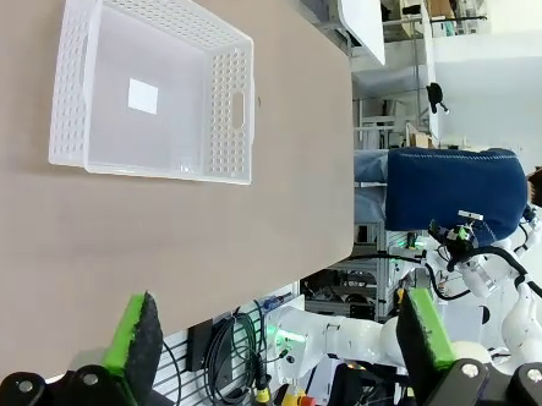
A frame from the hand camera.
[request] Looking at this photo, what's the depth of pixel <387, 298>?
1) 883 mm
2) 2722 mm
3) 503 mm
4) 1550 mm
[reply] 2) 2722 mm
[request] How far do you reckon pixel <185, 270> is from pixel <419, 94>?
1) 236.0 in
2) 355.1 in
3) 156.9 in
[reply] 3) 156.9 in
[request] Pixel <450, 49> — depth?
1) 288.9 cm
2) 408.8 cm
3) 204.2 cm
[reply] 2) 408.8 cm
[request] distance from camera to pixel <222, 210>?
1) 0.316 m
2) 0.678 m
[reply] 2) 0.678 m
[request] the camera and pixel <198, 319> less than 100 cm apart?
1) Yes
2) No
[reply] 1) Yes
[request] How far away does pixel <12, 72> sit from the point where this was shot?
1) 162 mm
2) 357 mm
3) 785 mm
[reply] 2) 357 mm
